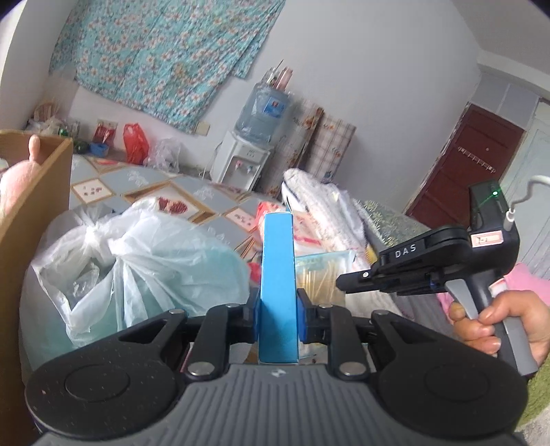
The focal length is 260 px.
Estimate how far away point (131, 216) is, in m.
0.183
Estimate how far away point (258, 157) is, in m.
1.510
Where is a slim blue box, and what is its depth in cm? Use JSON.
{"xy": [277, 274], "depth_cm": 13.9}
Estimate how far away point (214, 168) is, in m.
1.625
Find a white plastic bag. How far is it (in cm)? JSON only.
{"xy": [138, 268], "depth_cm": 15.8}
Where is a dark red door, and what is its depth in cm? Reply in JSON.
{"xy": [461, 172], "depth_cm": 213.8}
